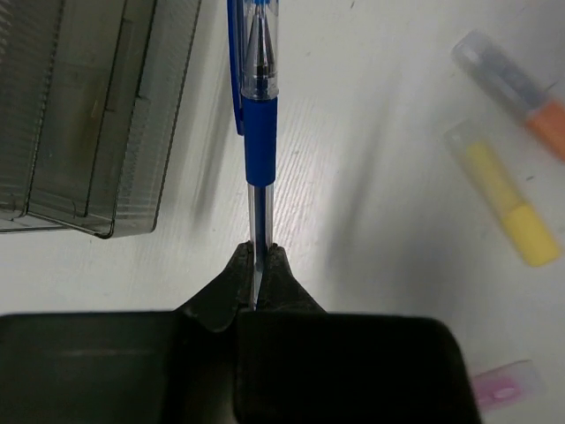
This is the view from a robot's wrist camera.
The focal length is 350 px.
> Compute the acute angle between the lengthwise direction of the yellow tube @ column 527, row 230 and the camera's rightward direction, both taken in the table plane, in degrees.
59
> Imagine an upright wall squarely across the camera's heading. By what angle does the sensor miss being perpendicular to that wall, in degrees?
11
